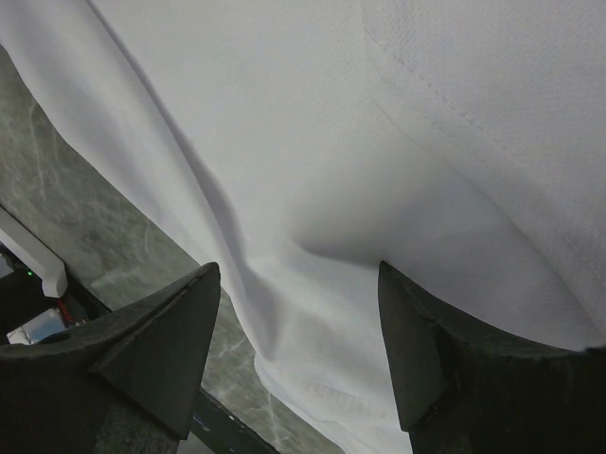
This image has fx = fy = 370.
Of point x=479, y=220 and point x=292, y=159, the camera is farther from point x=292, y=159.
The camera sees point x=576, y=133 at a depth of 9.6 centimetres.
The depth at point x=395, y=226 is 14.0 centimetres.
Between point x=52, y=200 and point x=361, y=13, the nearer to the camera turns out to be point x=361, y=13.
